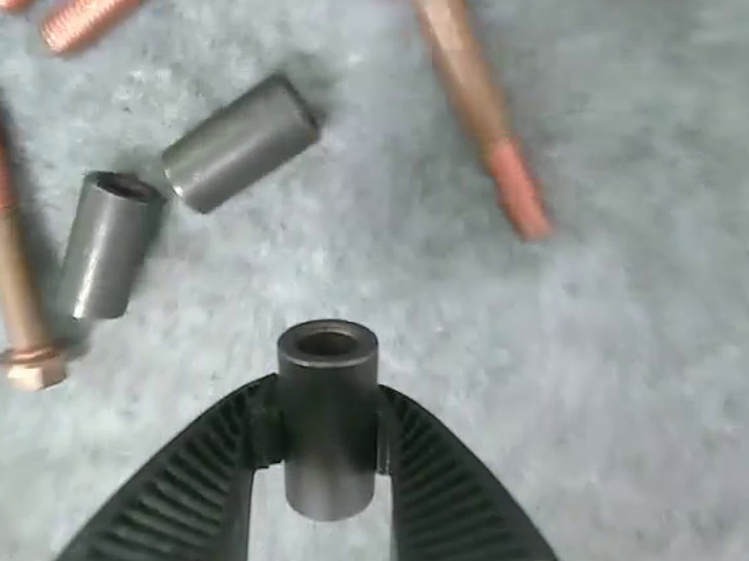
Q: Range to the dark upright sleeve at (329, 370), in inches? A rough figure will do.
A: 4 inches.
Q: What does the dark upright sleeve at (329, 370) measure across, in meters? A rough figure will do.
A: Best guess: 0.02 meters.
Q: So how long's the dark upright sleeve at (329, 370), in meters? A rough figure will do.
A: It comes to about 0.04 meters.
